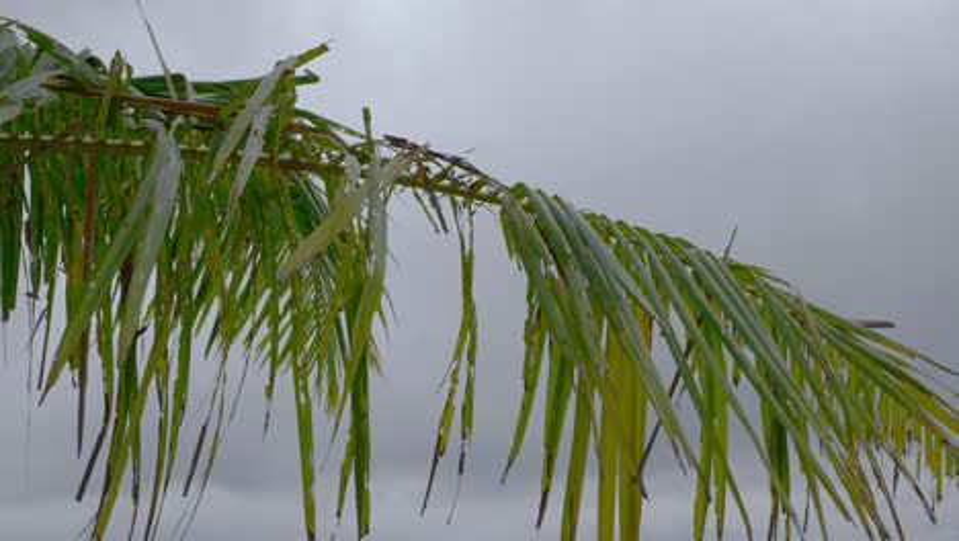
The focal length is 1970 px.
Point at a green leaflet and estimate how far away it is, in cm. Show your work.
Location: (119, 251)
Edges: (42, 398), (175, 142)
Size in the image = √((175 − 42)² + (398 − 142)²) = 288 px
True size ≈ 65.0 cm
Depth = focal length × true size ÷ size in the image = 1970 × 65.0 ÷ 288 = 444.6 cm
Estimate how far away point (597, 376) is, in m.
4.606
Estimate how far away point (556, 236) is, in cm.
501.1
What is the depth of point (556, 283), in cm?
488.4
